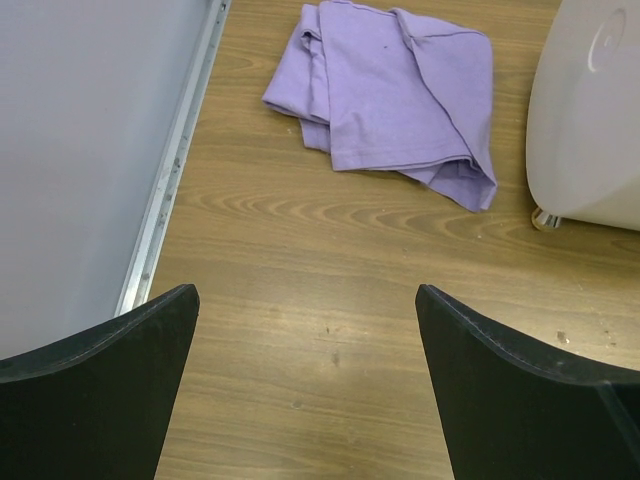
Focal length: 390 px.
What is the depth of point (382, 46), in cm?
37.8
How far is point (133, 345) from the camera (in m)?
0.099
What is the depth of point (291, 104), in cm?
37.1
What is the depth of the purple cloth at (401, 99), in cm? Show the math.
Actual size ≈ 20.9 cm
Edge pixels: (280, 63), (489, 125)
Size in the image = √((489 - 280)² + (125 - 63)²) = 218 px
Depth = focal length · actual size / size in the image = 390 · 20.9 / 218 = 37.4 cm
